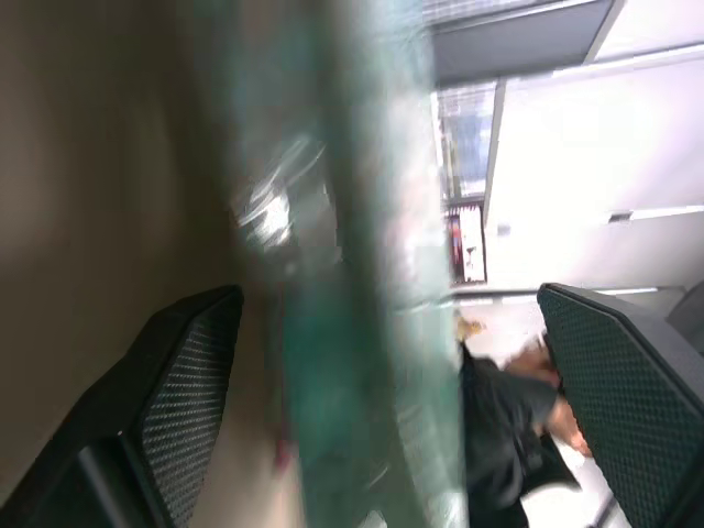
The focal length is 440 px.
<question>Find the distance between the point at 642,475 and the point at 160,370.
[1] 79 mm
[2] 14 mm
[3] 45 mm
[4] 25 mm</question>
<answer>[1] 79 mm</answer>
<question>Find the distance between the point at 591,443 and the point at 172,399.
[1] 77 mm
[2] 174 mm
[3] 116 mm
[4] 260 mm</question>
<answer>[1] 77 mm</answer>
<question>Find the distance between the point at 633,407 and the point at 85,408.
[1] 44 mm
[2] 165 mm
[3] 85 mm
[4] 22 mm</question>
<answer>[3] 85 mm</answer>
<question>How far away from the viewer does the point at 85,408 sit?
[1] 120 mm
[2] 61 mm</question>
<answer>[2] 61 mm</answer>
<question>How far is the point at 642,475 from me, looking through this camera?
[1] 27 mm
[2] 17 mm
[3] 43 mm
[4] 68 mm</question>
<answer>[4] 68 mm</answer>
<question>Give me the depth of the point at 177,470.
[1] 64 mm
[2] 117 mm
[3] 396 mm
[4] 215 mm</question>
<answer>[1] 64 mm</answer>
<question>please estimate depth for the point at 172,399
[1] 27 mm
[2] 43 mm
[3] 17 mm
[4] 69 mm</question>
<answer>[4] 69 mm</answer>
